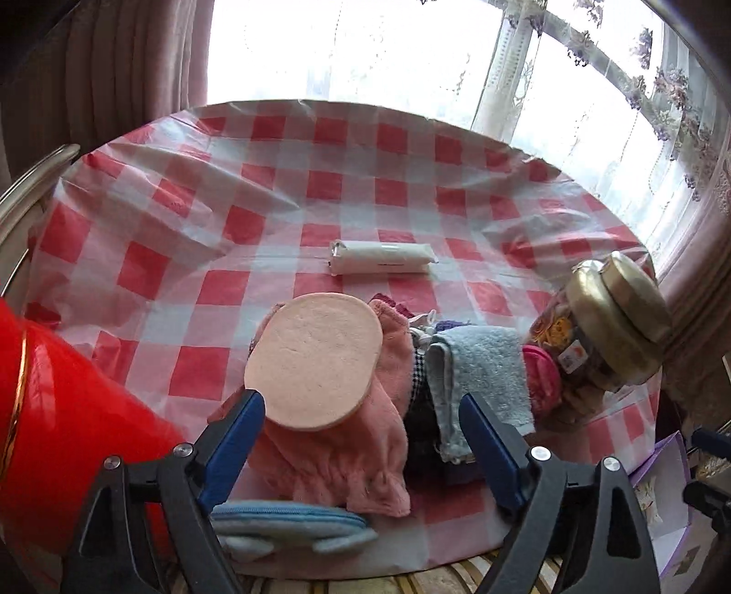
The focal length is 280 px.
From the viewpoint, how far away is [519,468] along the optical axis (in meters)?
0.062

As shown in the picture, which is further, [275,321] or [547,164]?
[547,164]

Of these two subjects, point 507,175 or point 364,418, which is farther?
point 507,175

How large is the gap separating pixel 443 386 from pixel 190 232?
321 mm

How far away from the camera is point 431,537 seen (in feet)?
0.540

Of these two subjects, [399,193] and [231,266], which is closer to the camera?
[231,266]

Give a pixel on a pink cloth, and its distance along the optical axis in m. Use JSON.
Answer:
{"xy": [352, 453], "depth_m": 0.146}

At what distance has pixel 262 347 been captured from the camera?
0.166 m

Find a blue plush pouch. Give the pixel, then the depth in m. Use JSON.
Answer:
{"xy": [283, 528], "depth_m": 0.110}

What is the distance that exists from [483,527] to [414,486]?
7.7 cm

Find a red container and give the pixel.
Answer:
(69, 439)

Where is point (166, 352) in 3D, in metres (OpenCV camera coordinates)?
(-0.193, 0.037, 0.229)

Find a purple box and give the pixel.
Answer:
(663, 494)

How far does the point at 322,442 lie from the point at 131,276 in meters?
0.273

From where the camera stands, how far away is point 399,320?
0.195m

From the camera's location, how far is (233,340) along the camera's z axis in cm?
25.4

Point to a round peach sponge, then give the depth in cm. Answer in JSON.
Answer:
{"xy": [315, 359], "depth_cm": 16.0}

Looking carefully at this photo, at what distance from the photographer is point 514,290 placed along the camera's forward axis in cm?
37.0

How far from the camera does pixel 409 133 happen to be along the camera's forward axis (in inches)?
16.87

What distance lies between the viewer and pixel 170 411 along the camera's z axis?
195 millimetres

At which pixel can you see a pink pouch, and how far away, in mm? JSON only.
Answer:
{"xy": [542, 373], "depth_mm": 204}

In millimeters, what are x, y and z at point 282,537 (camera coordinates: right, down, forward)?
(-42, 118, 111)

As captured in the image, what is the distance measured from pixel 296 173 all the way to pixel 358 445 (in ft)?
1.359
